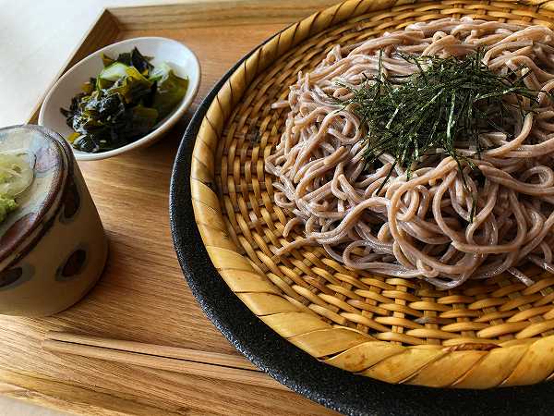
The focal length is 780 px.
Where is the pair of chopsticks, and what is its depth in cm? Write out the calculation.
Position in the image: (161, 358)
Endpoints: (44, 339), (286, 389)
Apparent size = √((286 − 44)² + (389 − 339)²) = 247 px
Physical size ≈ 11.9 cm
Depth = focal length × physical size / apparent size = 780 × 11.9 / 247 = 37.6 cm
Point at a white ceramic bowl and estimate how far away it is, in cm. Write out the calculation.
Position in the image: (94, 67)
Endpoints: (39, 118), (198, 61)
Apparent size = √((198 − 39)² + (118 − 61)²) = 169 px
Physical size ≈ 10.7 cm
Depth = focal length × physical size / apparent size = 780 × 10.7 / 169 = 49.4 cm
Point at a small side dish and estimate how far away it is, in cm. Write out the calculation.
Position in the image: (123, 102)
Endpoints: (67, 138), (173, 70)
Apparent size = √((173 − 67)² + (138 − 70)²) = 126 px
Physical size ≈ 7.4 cm
Depth = focal length × physical size / apparent size = 780 × 7.4 / 126 = 45.8 cm
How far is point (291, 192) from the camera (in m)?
0.391
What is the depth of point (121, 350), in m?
0.384
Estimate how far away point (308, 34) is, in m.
0.456
